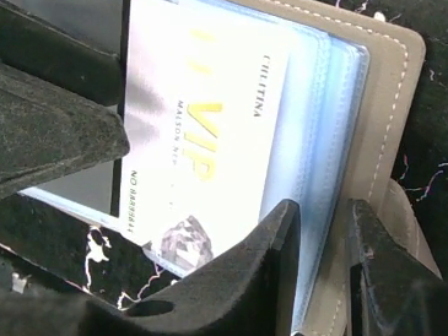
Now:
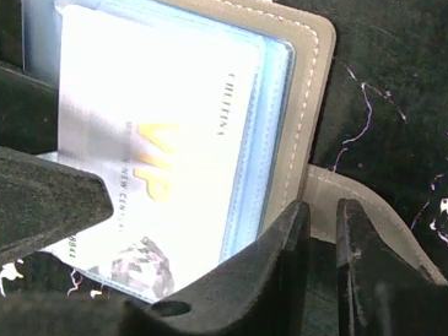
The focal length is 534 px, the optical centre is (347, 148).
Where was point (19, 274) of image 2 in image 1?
[105, 257]
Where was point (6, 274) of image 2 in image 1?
[93, 255]
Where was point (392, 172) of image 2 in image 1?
out of view
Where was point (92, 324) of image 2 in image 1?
on the gripper
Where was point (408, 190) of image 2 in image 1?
out of view
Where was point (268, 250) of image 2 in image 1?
on the gripper
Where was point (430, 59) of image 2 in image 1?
out of view
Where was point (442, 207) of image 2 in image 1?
out of view
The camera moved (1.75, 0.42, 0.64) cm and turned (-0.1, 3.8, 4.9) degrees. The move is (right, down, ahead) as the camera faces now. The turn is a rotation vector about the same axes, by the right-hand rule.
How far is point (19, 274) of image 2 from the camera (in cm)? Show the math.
Same point in image 1: (105, 257)
Lens distortion: small
Without the rotation = (105, 257) rotated by (0.1, -3.8, -4.9) degrees = (72, 282)
Parallax in x = 72 − 19 = 53 px
Pixels from centre = 72 − 347 = -275 px
Depth = (focal length × move right − pixels from centre × move ahead) / parallax = (534 × 1.75 − (-275) × 0.64) / 53 = (934.5 − (-176)) / 53 = 1110.5 / 53 = 21.0 cm
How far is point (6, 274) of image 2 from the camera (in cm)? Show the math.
Same point in image 1: (93, 255)
Lens distortion: small
Without the rotation = (93, 255) rotated by (0.1, -3.8, -4.9) degrees = (59, 281)
Parallax in x = 59 − 6 = 53 px
Pixels from centre = 59 − 347 = -288 px
Depth = (focal length × move right − pixels from centre × move ahead) / parallax = (534 × 1.75 − (-288) × 0.64) / 53 = (934.5 − (-184.32)) / 53 = 1118.82 / 53 = 21.1 cm
